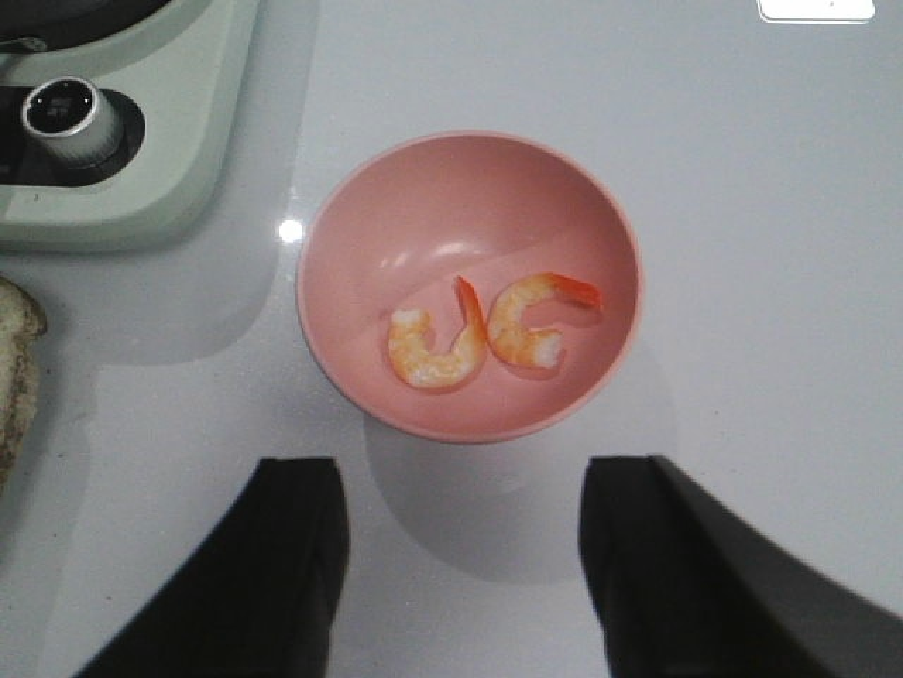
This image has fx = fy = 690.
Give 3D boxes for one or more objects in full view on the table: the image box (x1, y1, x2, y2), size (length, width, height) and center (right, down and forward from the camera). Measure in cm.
pink bowl: [296, 131, 643, 442]; [13.2, 12.4, 5.8]; [0.9, -1.9, 30.3] cm

